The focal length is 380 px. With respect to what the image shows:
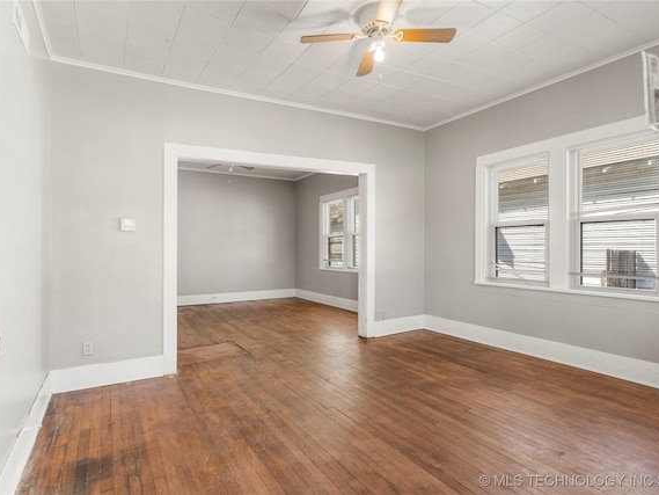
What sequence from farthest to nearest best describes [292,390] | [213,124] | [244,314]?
1. [244,314]
2. [213,124]
3. [292,390]

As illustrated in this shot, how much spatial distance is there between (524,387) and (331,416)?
5.66ft

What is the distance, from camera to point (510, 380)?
342 cm

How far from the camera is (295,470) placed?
2.09m

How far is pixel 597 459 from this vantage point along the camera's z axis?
2.20 m

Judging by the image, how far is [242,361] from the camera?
3954mm

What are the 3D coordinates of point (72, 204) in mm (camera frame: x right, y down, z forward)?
(-2242, -373, 3247)

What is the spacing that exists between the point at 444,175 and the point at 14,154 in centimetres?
459

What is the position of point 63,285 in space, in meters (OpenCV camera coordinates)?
(-2.29, 0.33, 3.20)

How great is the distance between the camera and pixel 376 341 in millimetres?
4785

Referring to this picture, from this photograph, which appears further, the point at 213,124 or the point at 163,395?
the point at 213,124

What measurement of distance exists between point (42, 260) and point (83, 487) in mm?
1654

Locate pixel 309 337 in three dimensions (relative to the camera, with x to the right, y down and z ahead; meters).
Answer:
(-0.26, 1.18, 4.94)

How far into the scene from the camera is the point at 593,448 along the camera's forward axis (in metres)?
2.32

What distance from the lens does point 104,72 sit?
134 inches

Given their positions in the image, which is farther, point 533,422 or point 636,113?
point 636,113

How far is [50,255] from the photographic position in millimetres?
3117

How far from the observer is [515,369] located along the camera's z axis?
3724 millimetres

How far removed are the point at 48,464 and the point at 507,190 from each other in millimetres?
4847

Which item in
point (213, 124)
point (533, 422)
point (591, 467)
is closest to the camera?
point (591, 467)

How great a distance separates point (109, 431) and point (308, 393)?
1.44 meters

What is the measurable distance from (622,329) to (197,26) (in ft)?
14.4
